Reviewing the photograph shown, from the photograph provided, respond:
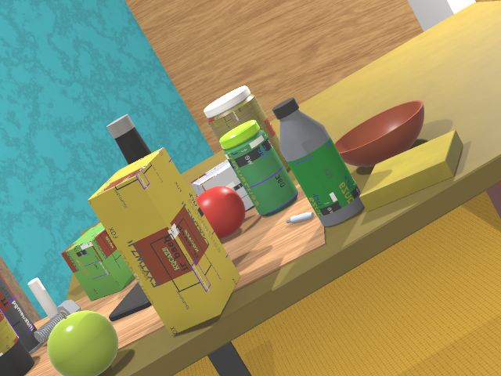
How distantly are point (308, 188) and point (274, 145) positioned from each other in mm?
394

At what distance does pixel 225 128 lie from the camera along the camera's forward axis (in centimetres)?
152.4

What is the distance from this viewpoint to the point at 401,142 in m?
1.260

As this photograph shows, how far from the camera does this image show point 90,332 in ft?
3.568

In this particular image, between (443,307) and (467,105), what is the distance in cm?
182.0

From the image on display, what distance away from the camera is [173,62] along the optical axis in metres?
5.238

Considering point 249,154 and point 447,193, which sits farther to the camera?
point 249,154

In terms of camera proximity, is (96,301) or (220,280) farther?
(96,301)

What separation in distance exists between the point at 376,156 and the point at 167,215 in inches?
13.14

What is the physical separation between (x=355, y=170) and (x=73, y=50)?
3.696 m

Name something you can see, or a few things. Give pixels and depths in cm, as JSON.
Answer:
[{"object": "bowl", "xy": [380, 128], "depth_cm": 137.5}, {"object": "plug", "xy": [300, 218], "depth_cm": 124.1}]

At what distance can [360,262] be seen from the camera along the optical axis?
42.42 inches

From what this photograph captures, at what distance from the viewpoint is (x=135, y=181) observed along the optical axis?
1042mm

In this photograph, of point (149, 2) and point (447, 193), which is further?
point (149, 2)

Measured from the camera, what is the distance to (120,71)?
198.16 inches

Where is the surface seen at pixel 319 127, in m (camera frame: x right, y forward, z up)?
(0.082, 1.144, 0.071)

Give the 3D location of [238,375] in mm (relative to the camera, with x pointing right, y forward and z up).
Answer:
(-36, 2876, -555)

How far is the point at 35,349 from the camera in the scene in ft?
4.461
